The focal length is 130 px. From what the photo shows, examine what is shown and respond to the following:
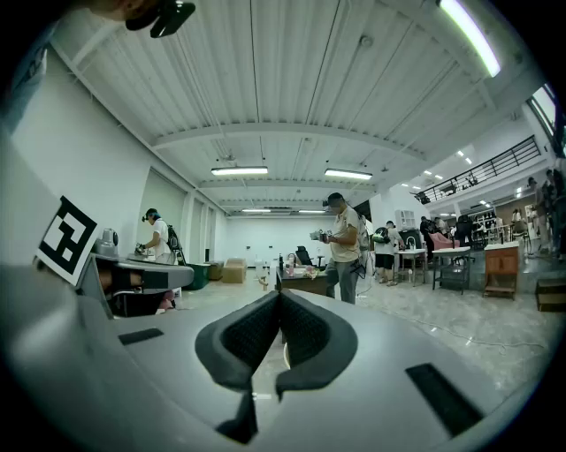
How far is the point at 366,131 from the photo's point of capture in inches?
69.97

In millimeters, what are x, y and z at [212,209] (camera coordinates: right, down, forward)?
(-2589, -519, 4711)

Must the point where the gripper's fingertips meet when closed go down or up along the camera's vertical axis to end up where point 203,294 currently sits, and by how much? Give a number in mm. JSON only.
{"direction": "down", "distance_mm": 1449}

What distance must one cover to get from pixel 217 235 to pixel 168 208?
6.906 ft

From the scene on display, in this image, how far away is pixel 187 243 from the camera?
319.0 cm

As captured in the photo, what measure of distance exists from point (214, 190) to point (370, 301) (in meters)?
4.85

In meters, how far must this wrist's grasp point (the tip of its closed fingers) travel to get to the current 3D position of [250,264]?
4.94

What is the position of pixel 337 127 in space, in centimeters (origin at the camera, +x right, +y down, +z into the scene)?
(90.1, -154.2, 178.0)

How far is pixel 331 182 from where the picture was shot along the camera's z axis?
3.64 m

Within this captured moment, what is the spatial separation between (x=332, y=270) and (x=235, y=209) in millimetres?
4219

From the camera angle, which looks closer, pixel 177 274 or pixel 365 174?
pixel 177 274

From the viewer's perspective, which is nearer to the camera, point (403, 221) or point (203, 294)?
point (203, 294)

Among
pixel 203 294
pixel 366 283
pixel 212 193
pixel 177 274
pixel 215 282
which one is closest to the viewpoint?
pixel 177 274

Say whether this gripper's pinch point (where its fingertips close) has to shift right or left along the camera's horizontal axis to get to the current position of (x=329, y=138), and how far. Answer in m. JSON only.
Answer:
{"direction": "right", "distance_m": 0.752}

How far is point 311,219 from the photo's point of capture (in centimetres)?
503.1

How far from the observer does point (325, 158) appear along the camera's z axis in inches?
102.56

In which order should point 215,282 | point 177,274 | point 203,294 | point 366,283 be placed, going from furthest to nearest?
point 215,282 > point 366,283 > point 203,294 > point 177,274

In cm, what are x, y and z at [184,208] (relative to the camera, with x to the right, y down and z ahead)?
(-270.1, -40.8, 324.3)

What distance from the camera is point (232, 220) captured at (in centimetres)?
495.5

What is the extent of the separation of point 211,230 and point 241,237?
1147 millimetres

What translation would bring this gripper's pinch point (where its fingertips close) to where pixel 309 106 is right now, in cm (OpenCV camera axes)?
(39.6, -164.2, 133.8)

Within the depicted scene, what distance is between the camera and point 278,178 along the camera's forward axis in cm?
350.7

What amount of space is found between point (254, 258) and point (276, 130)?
4.11 meters

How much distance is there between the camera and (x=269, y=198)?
471.7 centimetres

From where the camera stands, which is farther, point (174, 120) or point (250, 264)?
point (250, 264)

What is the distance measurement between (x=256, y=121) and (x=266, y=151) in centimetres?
72.8

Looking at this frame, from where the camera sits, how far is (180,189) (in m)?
3.13
